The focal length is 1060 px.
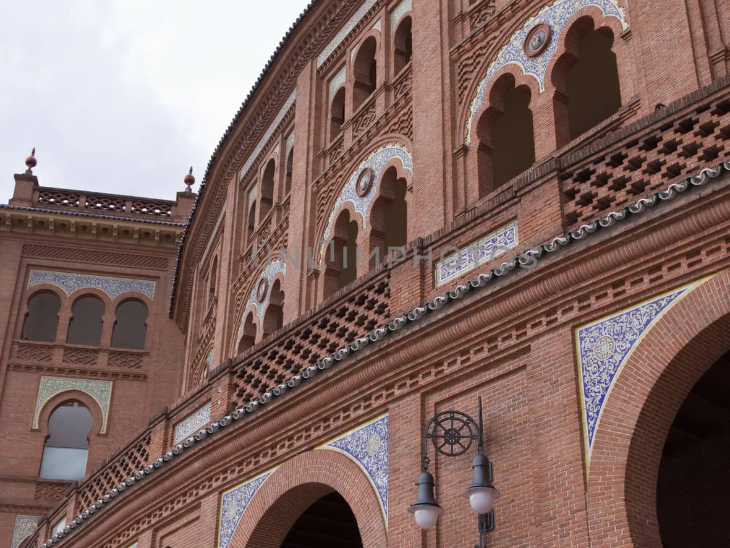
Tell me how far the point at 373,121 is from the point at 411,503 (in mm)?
8368

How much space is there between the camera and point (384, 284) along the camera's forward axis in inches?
434

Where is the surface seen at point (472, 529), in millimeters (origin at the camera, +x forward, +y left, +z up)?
(8903, -906, -2145)

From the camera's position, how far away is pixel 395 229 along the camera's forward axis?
1784 cm

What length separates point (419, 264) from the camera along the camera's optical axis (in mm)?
10521

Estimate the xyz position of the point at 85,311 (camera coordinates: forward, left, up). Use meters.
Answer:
(30.20, 7.92, -1.06)

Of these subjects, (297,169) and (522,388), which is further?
(297,169)

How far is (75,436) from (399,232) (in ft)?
46.4

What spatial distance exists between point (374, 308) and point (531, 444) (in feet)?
9.74

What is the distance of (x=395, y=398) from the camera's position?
10.1 meters

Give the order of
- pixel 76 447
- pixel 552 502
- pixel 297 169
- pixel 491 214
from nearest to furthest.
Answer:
pixel 552 502 < pixel 491 214 < pixel 297 169 < pixel 76 447

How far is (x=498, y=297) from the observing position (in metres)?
9.03

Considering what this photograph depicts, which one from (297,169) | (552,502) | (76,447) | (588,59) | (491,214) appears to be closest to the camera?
(552,502)

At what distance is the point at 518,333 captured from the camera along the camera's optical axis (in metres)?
8.96

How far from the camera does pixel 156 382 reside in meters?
28.8

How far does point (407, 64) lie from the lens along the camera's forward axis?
1606cm

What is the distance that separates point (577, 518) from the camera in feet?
25.6

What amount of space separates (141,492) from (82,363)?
1582cm

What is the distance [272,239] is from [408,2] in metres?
5.28

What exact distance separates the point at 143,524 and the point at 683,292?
8.78 meters

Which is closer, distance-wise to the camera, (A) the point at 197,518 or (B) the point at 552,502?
(B) the point at 552,502

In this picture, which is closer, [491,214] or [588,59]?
[491,214]

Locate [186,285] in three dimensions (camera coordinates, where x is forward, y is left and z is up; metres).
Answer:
(27.91, 4.68, -0.30)
